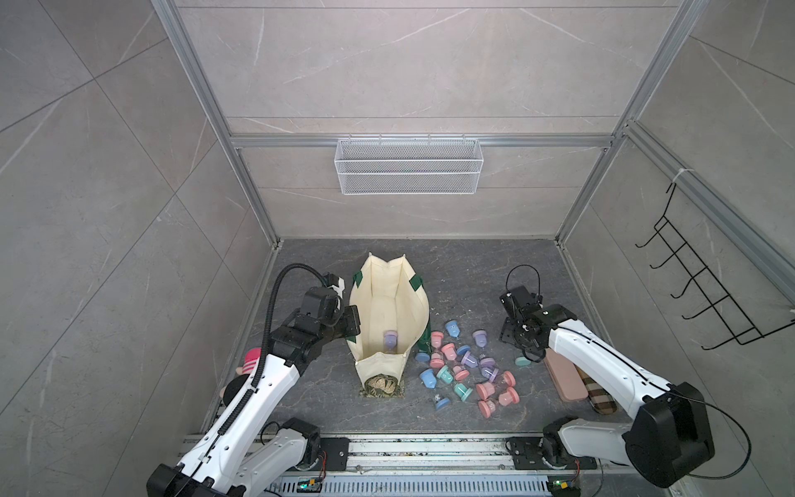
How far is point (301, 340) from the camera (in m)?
0.524
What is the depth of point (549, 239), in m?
1.266
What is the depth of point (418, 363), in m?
0.907
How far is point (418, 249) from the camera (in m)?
1.212
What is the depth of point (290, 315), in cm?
58.5
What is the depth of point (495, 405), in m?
0.811
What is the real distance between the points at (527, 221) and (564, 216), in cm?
14.5
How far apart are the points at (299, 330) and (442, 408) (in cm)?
47.4
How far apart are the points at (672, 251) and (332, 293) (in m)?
0.832
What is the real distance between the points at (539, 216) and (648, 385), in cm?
84.3
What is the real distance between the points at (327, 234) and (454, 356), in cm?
72.2
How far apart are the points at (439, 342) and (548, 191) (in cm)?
68.6
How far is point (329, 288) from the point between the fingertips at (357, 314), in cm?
14.9
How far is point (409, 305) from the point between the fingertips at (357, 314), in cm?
16.4
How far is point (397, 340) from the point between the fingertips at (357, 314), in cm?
20.2
